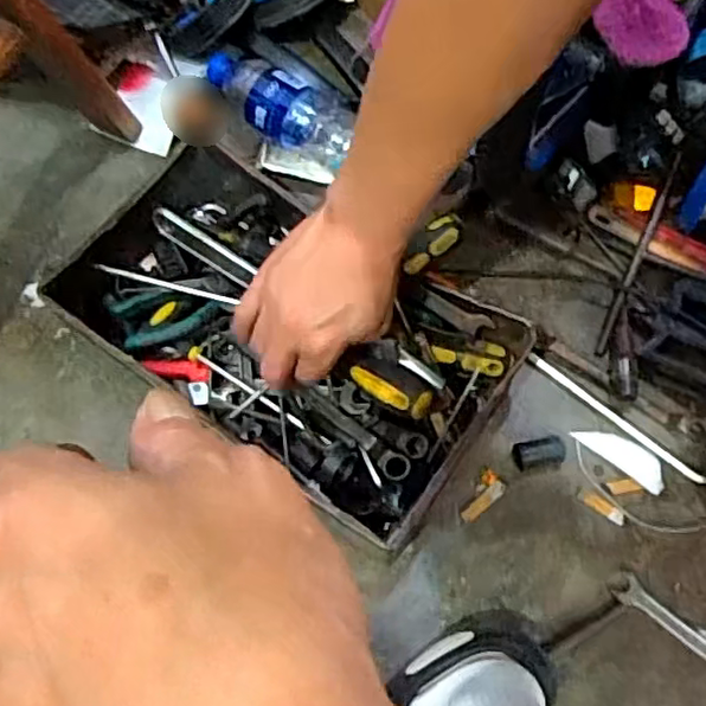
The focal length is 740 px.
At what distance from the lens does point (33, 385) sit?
0.697 meters

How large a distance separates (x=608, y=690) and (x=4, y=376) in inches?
23.54

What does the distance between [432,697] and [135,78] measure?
2.238ft

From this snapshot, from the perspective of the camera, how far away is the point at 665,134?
2.244 ft

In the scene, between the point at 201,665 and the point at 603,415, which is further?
the point at 603,415

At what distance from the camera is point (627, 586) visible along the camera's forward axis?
0.614 metres

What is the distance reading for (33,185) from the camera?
2.595 feet

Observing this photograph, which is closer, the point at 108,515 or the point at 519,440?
the point at 108,515

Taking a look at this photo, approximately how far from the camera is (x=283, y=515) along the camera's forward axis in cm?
14.1

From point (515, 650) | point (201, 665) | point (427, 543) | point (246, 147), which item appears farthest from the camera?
point (246, 147)

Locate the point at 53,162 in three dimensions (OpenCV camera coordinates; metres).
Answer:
(-0.318, -0.202, 0.791)

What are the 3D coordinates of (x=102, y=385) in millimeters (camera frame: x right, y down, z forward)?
(-234, 30, 694)

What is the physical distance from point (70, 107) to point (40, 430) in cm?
37.9

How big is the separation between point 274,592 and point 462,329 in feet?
1.669

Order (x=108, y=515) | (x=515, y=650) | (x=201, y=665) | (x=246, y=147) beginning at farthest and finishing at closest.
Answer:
(x=246, y=147) → (x=515, y=650) → (x=108, y=515) → (x=201, y=665)

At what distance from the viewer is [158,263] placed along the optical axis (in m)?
0.692

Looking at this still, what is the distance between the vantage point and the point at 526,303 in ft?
2.375

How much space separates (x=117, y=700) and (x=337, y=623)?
3.4 cm

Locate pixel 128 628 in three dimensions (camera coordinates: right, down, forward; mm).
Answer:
(-34, 42, 114)

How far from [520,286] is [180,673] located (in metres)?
0.659

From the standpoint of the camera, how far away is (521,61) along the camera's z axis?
32.6cm

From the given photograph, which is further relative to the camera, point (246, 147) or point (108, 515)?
point (246, 147)

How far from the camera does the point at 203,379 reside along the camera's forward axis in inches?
25.64
